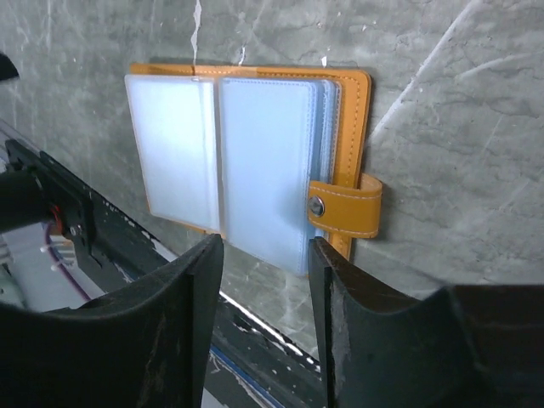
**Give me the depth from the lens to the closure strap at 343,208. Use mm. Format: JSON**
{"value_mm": 141}

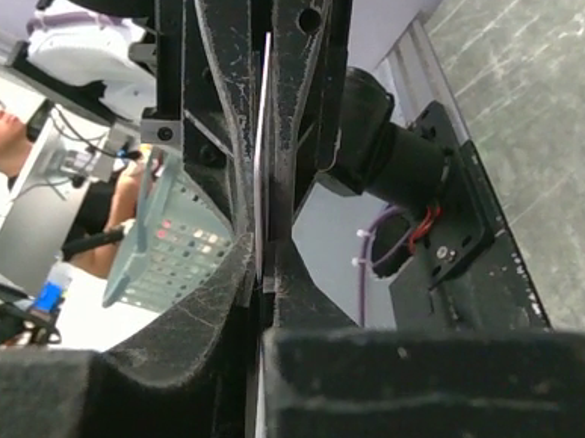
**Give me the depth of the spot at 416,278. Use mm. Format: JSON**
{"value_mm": 483}

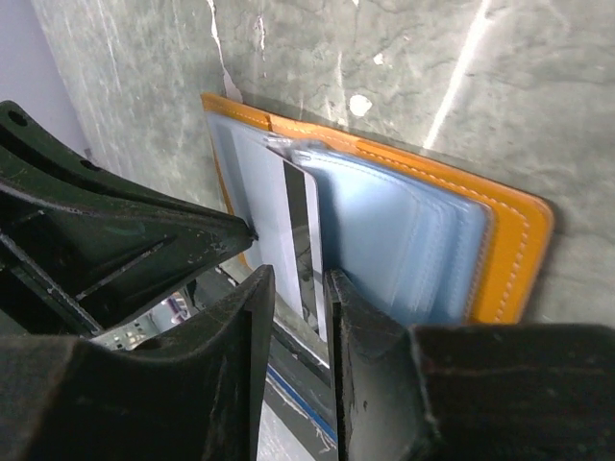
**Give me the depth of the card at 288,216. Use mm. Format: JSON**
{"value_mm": 149}

